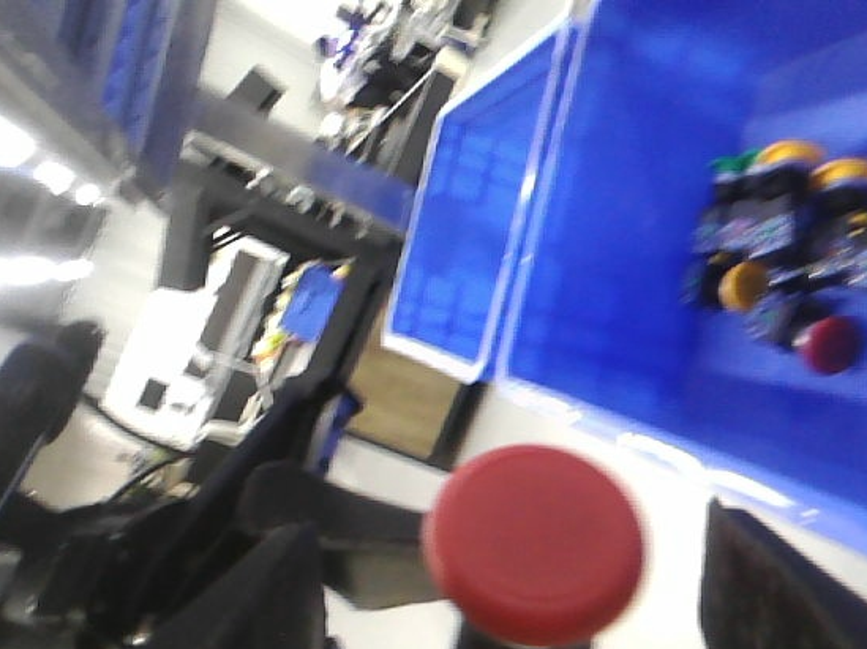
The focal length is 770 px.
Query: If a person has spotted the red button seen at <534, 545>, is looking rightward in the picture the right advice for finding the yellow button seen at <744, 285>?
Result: Yes
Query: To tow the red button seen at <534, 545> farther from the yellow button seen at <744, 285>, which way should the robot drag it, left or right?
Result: Left
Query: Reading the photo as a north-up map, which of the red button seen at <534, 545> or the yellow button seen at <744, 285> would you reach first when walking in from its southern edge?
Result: The red button
